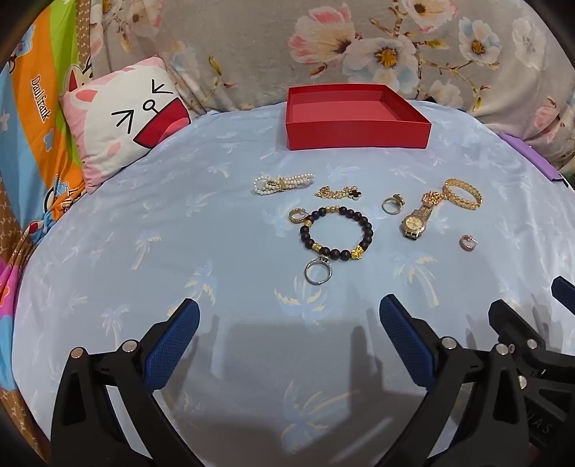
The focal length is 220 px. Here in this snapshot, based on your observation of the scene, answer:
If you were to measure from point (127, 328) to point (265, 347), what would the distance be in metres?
0.12

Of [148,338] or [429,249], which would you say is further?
[429,249]

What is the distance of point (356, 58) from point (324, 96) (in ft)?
0.55

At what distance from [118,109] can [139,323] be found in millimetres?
528

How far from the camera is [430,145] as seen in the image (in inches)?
12.44

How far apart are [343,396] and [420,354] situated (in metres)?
0.06

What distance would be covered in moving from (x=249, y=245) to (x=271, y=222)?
0.03 m

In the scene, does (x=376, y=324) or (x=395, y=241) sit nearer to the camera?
(x=376, y=324)

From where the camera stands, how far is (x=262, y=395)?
10.3cm

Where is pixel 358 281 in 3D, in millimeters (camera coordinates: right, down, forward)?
(52, 35, 153)

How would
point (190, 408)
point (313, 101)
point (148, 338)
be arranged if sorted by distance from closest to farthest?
point (148, 338) < point (190, 408) < point (313, 101)

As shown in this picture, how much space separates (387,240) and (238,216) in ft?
0.48

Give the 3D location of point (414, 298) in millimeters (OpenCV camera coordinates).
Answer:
(90, 47, 134)

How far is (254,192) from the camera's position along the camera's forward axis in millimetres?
254

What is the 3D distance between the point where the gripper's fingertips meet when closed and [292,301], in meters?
0.02

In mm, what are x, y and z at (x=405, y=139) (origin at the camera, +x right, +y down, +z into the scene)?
(193, -153, 301)

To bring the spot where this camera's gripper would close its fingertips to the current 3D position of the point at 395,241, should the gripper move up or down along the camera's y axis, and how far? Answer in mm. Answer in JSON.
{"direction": "up", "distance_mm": 28}

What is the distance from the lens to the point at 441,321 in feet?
0.38

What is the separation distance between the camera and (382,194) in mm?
226

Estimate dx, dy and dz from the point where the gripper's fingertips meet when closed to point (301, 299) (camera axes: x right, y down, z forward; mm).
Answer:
(10, 12, 18)

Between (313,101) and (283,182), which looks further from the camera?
(313,101)

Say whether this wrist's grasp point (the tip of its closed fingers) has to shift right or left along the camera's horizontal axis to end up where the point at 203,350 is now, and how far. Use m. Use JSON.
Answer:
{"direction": "left", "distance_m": 0.057}

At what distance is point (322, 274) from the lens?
162 mm

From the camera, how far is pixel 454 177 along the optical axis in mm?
242

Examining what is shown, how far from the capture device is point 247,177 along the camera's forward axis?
11.16 inches

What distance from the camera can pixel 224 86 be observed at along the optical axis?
533 millimetres

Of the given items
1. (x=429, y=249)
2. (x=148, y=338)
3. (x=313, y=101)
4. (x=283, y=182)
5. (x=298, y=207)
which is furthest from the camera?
(x=313, y=101)
